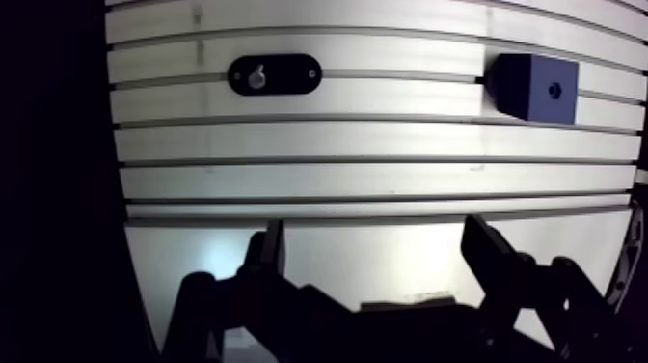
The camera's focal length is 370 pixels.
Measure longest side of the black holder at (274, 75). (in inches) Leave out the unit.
4.1
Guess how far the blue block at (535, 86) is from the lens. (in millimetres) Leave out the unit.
335
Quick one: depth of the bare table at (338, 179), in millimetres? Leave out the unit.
440
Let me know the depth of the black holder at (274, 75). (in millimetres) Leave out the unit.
389
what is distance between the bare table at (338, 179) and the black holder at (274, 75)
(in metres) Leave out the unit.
0.143
